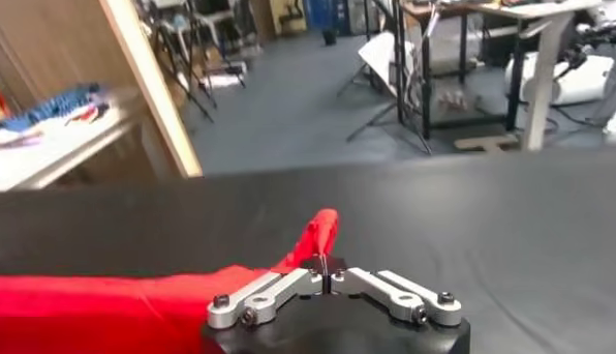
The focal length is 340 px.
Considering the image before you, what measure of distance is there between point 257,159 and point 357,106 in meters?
1.037

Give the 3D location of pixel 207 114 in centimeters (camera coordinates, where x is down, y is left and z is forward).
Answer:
(-59.9, 96.8, 325.9)

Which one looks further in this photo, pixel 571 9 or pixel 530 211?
pixel 571 9

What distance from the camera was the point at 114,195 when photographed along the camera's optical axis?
514mm

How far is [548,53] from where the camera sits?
122.4 centimetres

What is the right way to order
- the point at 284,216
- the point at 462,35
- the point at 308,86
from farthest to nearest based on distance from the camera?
1. the point at 308,86
2. the point at 462,35
3. the point at 284,216

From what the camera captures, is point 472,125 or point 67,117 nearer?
point 67,117

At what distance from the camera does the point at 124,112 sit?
1006 millimetres

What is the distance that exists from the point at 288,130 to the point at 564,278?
251.0 centimetres

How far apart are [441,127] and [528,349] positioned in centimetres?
214.1

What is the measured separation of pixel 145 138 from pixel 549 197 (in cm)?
113.8

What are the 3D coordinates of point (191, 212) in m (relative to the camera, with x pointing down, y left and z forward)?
(0.045, 0.148, 0.430)

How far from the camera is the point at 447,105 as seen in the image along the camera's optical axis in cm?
248.1

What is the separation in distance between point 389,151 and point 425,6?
2.707 ft

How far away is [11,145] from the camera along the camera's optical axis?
84.5 cm

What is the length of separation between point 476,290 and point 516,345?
1.83 inches

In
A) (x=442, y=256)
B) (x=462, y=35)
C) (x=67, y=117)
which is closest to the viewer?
(x=442, y=256)

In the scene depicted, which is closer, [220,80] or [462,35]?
[462,35]

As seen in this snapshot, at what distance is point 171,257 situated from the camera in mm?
364

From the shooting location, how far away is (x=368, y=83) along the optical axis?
10.875 feet

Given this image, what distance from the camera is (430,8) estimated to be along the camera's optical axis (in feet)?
5.863

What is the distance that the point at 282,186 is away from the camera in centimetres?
44.2

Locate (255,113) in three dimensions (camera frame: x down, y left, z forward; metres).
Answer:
(-0.597, 0.492, 3.207)
